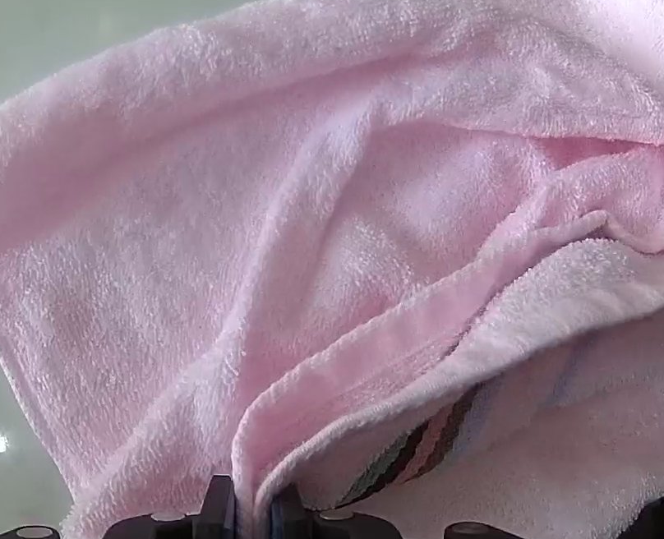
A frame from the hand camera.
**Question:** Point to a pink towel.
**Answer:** (x=211, y=225)

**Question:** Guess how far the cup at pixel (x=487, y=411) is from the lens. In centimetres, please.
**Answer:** I don't see the cup anywhere in the frame.

